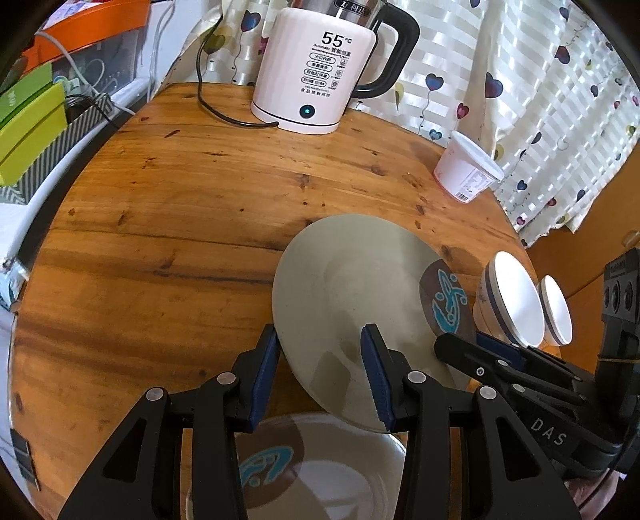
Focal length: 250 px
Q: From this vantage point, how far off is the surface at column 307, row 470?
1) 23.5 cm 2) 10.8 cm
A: 2
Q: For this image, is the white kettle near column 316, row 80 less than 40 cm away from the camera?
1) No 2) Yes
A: 2
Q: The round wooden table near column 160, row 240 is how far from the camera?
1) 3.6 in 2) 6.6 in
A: 2
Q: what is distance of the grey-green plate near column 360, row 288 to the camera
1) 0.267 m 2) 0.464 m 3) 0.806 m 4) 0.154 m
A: 4
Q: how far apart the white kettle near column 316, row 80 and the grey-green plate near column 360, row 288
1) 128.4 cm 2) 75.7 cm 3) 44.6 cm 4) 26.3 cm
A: 4
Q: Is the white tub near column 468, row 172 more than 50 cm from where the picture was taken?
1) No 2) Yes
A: 1
